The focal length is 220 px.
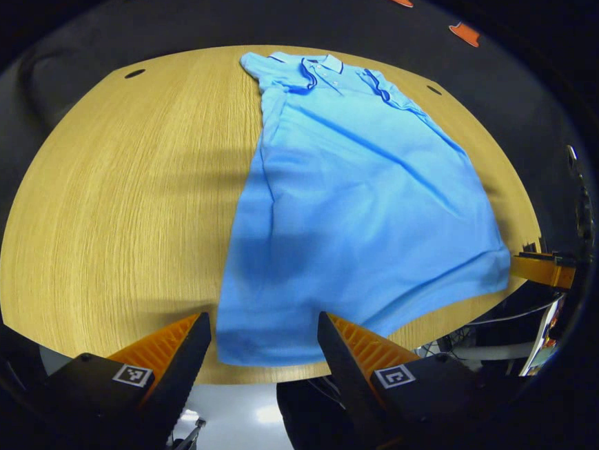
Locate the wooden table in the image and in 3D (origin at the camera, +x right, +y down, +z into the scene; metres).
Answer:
[120, 208], at (-0.176, -0.021, 0.165)

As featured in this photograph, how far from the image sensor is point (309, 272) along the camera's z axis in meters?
0.17

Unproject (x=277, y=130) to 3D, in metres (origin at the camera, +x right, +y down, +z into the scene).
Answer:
(-0.022, -0.123, 0.231)

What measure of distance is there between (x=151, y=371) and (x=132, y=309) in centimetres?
11.2

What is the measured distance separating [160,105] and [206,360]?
1.247 feet

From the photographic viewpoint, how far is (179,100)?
250mm

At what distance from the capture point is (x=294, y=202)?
19.4 cm

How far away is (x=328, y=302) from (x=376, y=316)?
4.6cm

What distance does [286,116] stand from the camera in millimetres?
246

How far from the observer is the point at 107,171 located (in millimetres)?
178

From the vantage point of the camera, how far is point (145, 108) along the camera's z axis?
236mm

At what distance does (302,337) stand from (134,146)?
29.7cm

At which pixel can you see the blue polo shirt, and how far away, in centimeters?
(362, 202), 20.7 centimeters

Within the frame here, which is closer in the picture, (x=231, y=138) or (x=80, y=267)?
(x=80, y=267)

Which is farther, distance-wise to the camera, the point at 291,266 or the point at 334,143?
the point at 334,143

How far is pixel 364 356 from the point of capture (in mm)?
90

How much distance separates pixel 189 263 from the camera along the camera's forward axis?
16.2 centimetres

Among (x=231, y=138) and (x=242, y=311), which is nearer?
(x=242, y=311)

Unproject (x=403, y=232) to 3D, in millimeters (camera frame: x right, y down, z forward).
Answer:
(104, 8, 201)
